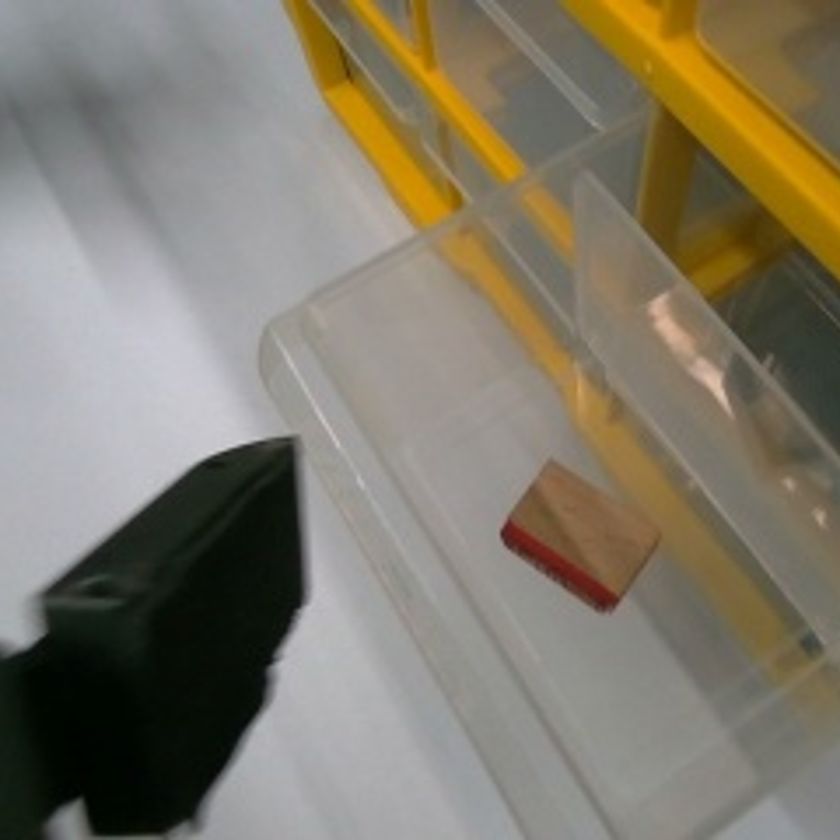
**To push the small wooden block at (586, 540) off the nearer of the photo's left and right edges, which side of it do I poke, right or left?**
left

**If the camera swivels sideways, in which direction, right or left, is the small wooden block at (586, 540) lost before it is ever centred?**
left

